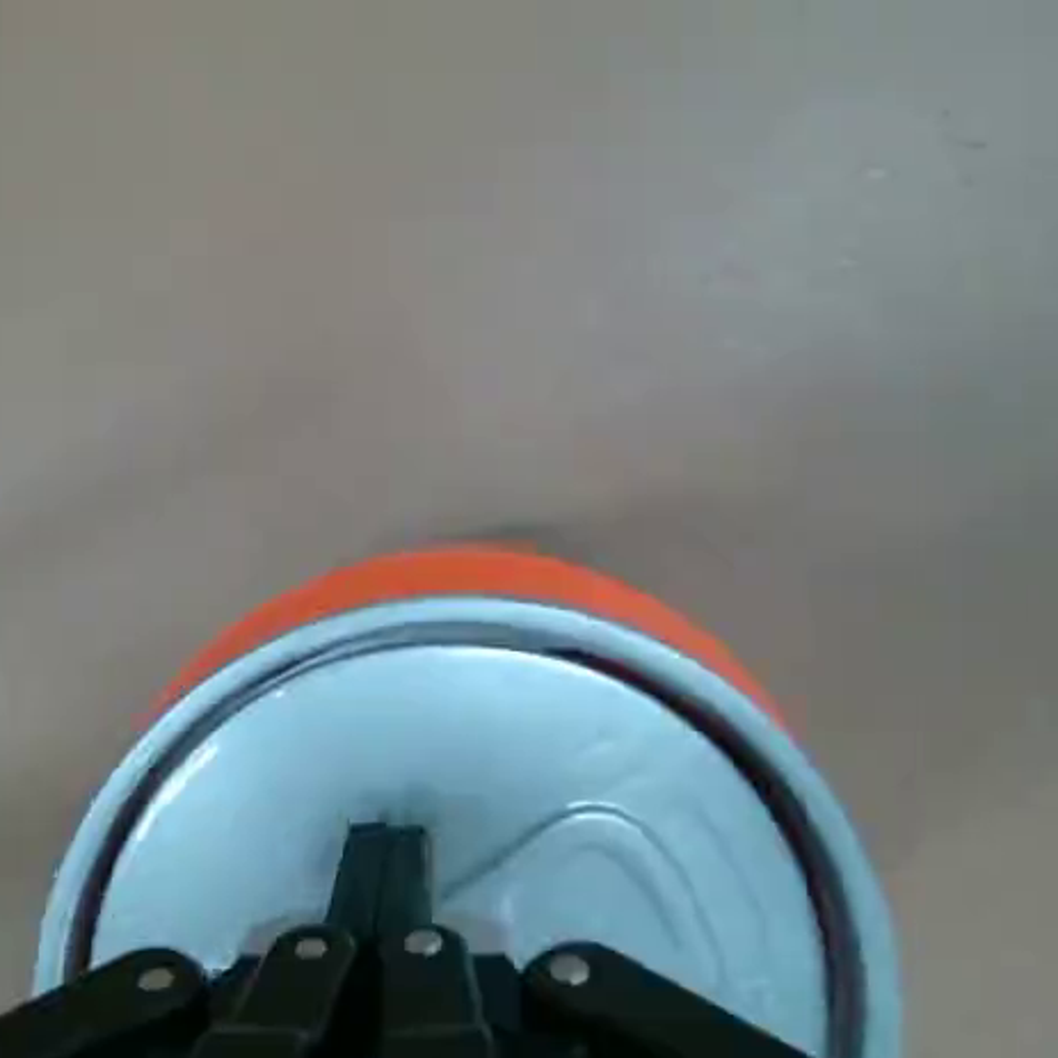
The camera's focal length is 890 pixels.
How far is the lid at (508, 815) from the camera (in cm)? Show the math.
Real size ≈ 12.5 cm
Edges: (118, 776), (809, 845)
Apparent size = √((809 - 118)² + (845 - 776)²) = 694 px
Distance from the camera = focal length · real size / apparent size = 890 · 12.5 / 694 = 16.0 cm
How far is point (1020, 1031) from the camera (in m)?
0.368
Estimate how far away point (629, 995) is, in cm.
9.6
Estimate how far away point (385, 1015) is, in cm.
9.2
